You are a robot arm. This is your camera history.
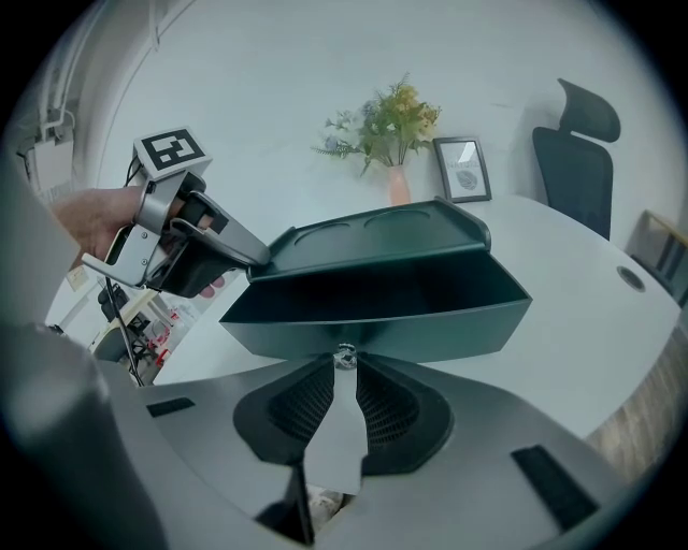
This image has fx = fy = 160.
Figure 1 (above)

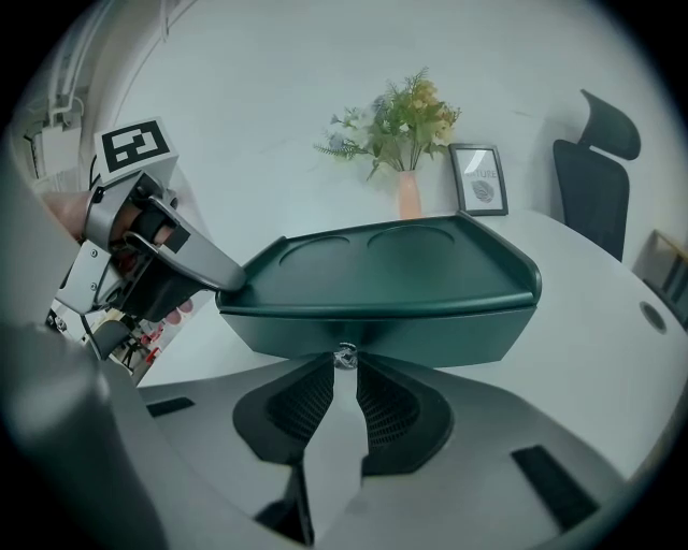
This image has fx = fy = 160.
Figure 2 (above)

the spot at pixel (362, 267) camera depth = 13 cm.
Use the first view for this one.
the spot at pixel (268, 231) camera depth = 62 cm.
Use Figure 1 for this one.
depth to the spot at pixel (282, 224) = 59 cm.
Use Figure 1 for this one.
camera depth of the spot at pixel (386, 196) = 49 cm.
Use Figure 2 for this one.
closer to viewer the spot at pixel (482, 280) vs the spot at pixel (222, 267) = The spot at pixel (482, 280).
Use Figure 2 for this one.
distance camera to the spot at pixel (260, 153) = 42 cm.
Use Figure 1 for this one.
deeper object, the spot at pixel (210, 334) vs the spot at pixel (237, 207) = The spot at pixel (237, 207).
